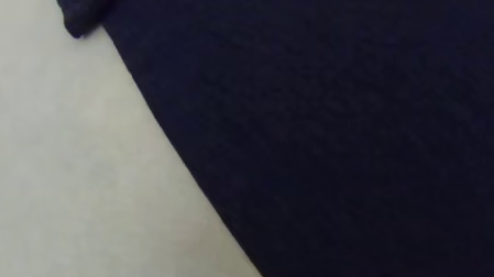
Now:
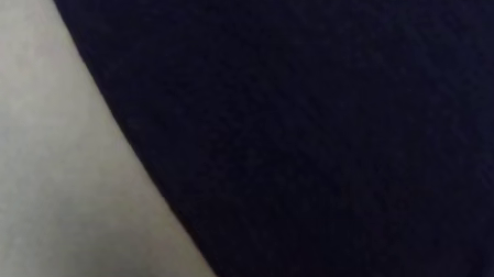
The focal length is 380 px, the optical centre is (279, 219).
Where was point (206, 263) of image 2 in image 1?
out of view
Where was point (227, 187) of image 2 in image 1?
[296, 261]
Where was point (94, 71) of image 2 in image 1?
[203, 194]
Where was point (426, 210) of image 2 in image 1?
[444, 262]
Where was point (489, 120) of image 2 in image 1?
[487, 184]
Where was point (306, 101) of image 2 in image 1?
[342, 199]
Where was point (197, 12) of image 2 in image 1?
[263, 150]
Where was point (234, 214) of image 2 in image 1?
out of view
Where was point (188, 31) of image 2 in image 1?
[260, 163]
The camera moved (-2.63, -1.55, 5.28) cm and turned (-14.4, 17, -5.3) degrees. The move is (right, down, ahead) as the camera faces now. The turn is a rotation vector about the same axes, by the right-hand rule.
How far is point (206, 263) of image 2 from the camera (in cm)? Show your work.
Match in image 1: out of view, so can't triangulate
Depth ≈ 11.4 cm
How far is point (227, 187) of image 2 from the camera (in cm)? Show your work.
Match in image 1: (296, 261)
Lens distortion: small
Corrected for the turn = (296, 261) rotated by (14.4, -17, 5.3) degrees = (181, 160)
Disparity in x = 181 - 227 = -46 px
Pixels from centre = 181 - 279 = -98 px
Depth = (focal length × move right - pixels from centre × move ahead) / disparity = (380 × (-2.63) - (-98) × 5.28) / (-46) = (-999.4 - (-517.44)) / (-46) = -481.96 / (-46) = 10.5 cm
